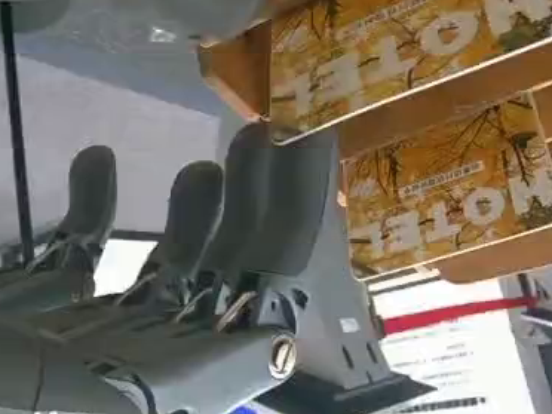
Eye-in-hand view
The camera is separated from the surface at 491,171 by 6 in.
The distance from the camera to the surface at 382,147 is 7 in.
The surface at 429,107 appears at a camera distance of 7 in.
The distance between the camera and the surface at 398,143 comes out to 7 in.
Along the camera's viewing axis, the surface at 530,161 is 6 in out.
